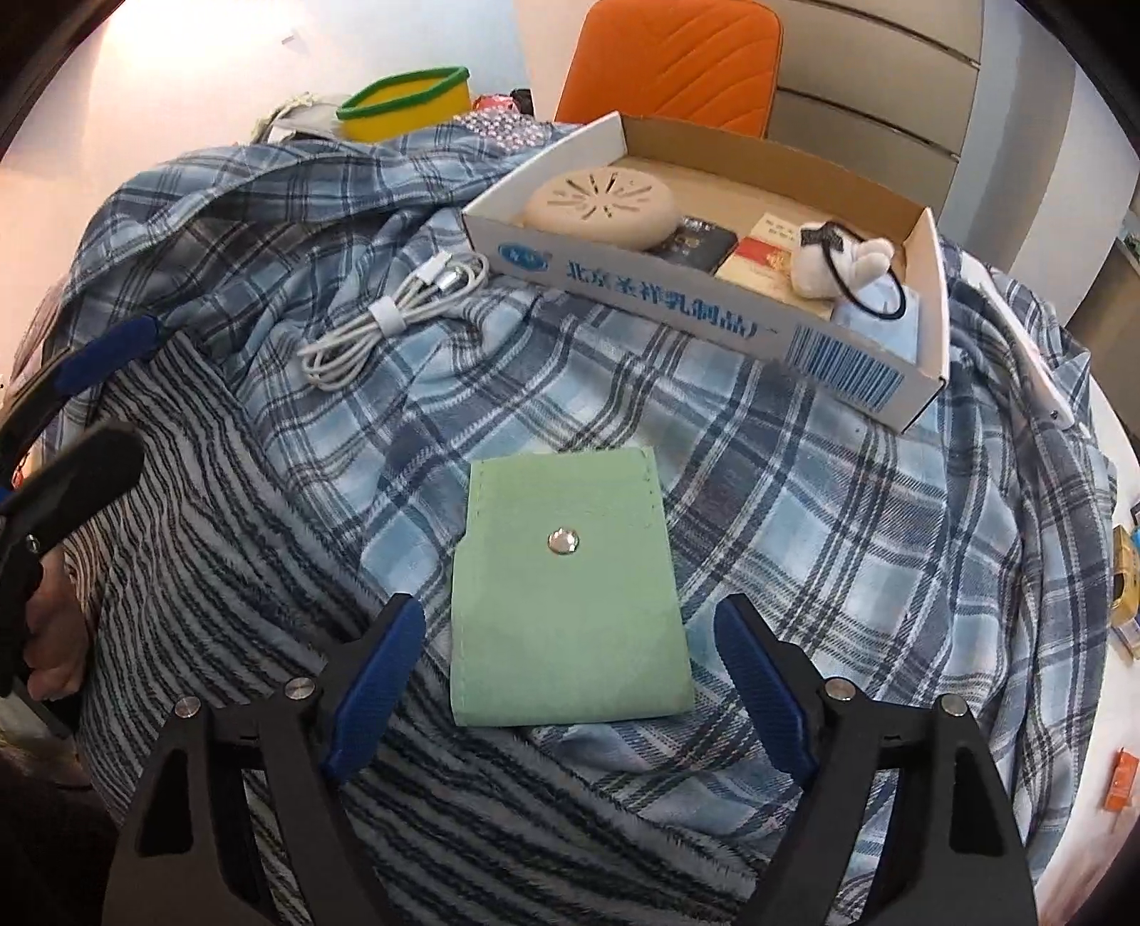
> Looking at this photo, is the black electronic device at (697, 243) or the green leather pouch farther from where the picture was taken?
the black electronic device
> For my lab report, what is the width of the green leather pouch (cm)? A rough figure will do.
7 cm
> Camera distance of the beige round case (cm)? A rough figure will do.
18 cm
